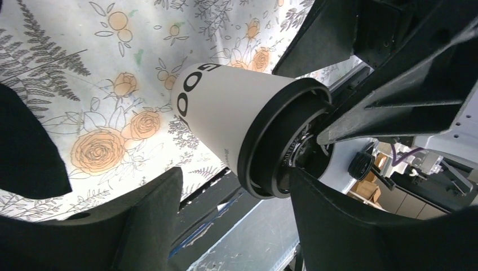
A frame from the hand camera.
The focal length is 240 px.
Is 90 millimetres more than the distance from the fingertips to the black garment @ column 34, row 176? no
